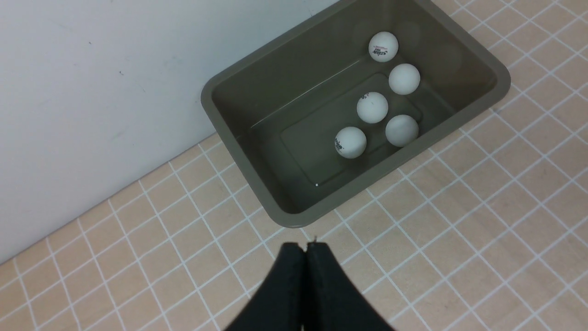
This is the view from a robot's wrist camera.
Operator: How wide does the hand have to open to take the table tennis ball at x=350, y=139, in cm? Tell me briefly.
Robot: Edge to edge, the table tennis ball at x=350, y=139 spans 3.9 centimetres.
